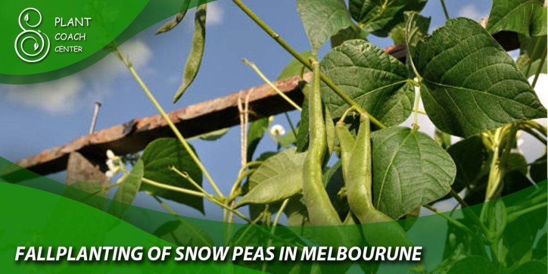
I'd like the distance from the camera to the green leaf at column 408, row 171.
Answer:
717 mm
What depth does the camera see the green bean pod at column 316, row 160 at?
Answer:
661 mm
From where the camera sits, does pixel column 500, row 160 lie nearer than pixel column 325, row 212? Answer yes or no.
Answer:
no
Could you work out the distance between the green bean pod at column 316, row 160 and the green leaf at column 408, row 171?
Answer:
91 mm
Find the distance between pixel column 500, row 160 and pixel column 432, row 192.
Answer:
180 mm
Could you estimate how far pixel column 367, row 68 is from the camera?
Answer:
784 mm
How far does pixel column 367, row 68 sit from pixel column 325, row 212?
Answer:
187 mm
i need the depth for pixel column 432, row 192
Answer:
708 mm
